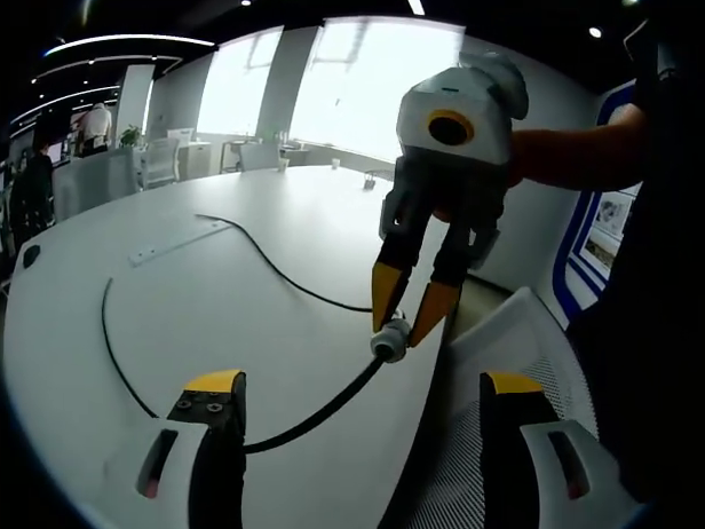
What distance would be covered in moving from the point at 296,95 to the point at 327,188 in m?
2.485

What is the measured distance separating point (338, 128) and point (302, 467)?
10.132ft

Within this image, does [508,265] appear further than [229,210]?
Yes

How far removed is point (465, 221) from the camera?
15.1 cm

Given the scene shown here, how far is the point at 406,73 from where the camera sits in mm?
2016

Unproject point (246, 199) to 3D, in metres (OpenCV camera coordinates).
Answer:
(-0.396, -0.241, 0.822)

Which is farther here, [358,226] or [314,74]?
[314,74]

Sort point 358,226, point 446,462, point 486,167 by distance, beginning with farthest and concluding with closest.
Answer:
point 358,226
point 446,462
point 486,167

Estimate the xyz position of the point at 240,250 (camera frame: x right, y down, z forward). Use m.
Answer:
(-0.253, -0.033, 0.508)

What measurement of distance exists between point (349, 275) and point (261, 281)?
0.185 metres

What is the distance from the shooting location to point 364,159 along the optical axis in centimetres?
260.6

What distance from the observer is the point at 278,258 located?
515mm

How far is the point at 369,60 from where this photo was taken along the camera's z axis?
2119 millimetres

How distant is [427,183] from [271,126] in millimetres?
3665

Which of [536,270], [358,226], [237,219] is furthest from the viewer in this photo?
[536,270]

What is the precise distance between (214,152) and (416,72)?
3.326 metres

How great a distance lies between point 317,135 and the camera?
278.3 centimetres

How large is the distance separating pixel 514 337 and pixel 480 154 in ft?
0.903

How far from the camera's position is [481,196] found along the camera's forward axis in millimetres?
147

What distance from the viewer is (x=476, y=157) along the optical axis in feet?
0.417

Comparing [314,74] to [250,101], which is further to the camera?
[250,101]

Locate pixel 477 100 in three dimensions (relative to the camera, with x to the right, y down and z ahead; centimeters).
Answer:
(6.6, -8.9, 9.5)

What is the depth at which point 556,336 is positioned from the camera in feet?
0.661
